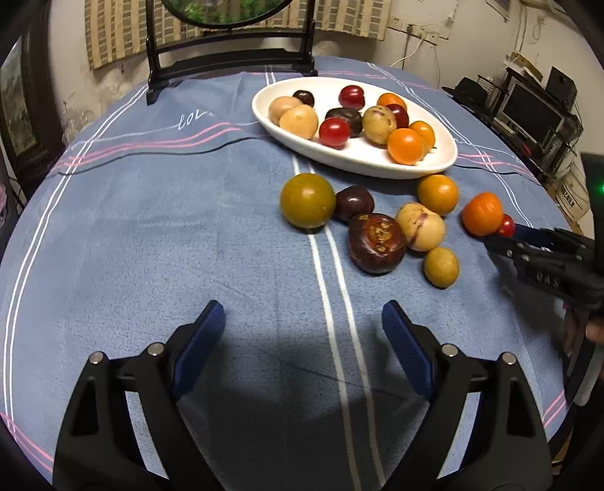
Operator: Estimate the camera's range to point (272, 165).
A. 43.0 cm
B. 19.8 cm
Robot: B.
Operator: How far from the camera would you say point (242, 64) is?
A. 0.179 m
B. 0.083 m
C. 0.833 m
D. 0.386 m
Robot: D.
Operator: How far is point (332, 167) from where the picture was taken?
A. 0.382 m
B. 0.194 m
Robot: B.
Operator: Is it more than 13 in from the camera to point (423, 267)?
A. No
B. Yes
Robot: A.
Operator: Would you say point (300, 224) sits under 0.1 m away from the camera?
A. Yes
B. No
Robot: B.
